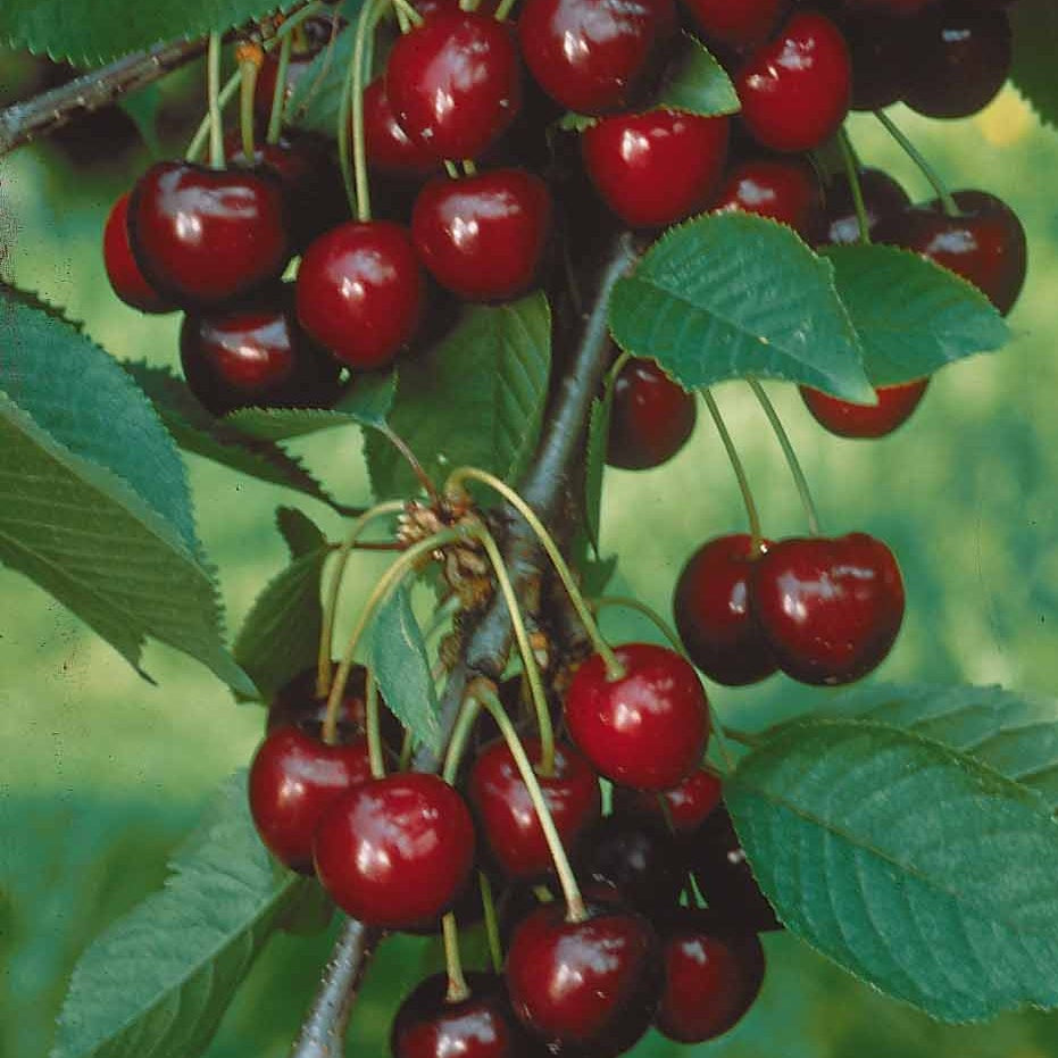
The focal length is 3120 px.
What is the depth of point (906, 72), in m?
0.530
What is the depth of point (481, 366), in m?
0.507
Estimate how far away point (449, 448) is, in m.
0.504
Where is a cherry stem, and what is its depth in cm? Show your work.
Pixel: (789, 457)
Opposite edges: (754, 380), (818, 534)
Size in the image = √((818 - 754)² + (534 - 380)²) = 167 px
Physical size ≈ 2.8 cm
Depth = focal length × physical size / size in the image = 3120 × 2.8 / 167 = 52.3 cm
